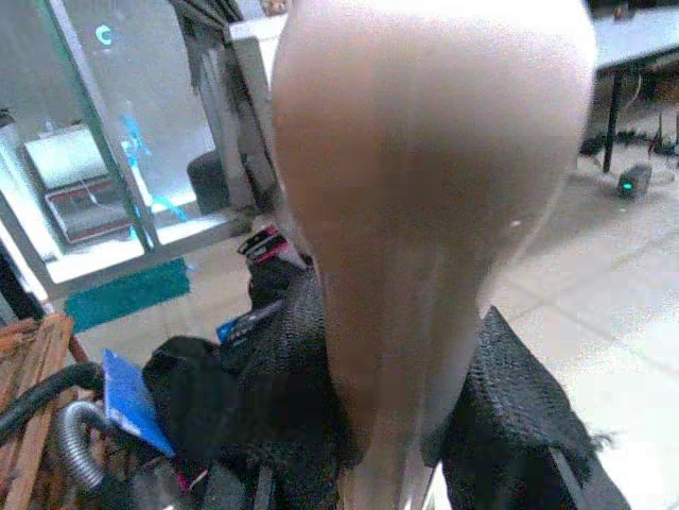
farther item, point (541, 142) vs point (655, 369) ... point (655, 369)
nearest to cam (point (495, 345)|point (118, 430)) ... point (495, 345)
distance from camera to point (48, 352) (meters) ... 0.772
nearest pick (point (308, 307), point (111, 449)) ... point (308, 307)
